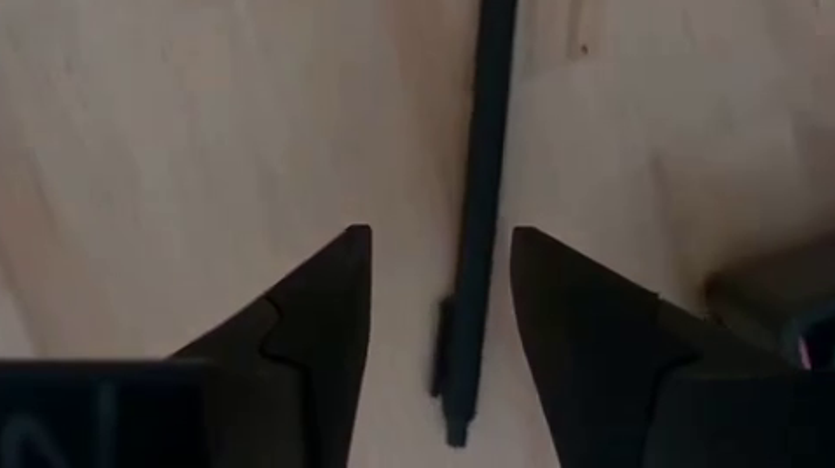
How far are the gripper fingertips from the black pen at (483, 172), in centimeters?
~5.4 cm
